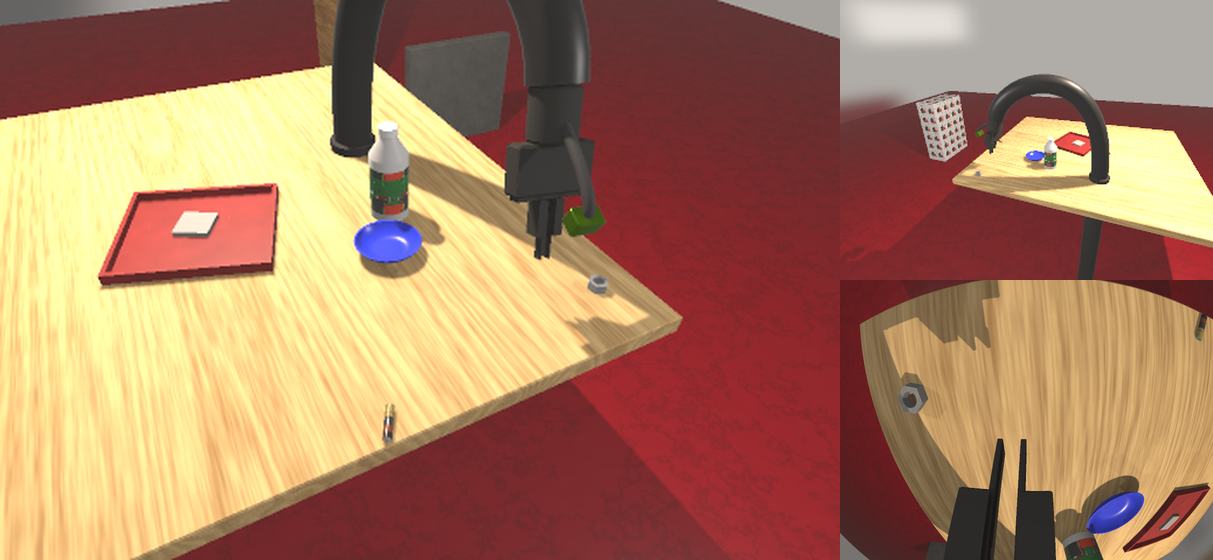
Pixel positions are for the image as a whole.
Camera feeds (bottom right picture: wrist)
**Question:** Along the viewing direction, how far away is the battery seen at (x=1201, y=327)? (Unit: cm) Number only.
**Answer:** 13.1

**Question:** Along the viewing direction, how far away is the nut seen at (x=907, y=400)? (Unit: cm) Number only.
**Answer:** 14.7

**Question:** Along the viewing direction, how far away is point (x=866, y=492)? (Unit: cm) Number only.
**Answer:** 118.9

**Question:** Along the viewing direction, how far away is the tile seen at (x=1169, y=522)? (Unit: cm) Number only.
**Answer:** 31.4

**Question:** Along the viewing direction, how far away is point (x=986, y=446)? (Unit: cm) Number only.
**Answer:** 18.0

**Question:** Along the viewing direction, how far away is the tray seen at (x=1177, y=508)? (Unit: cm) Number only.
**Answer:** 30.2

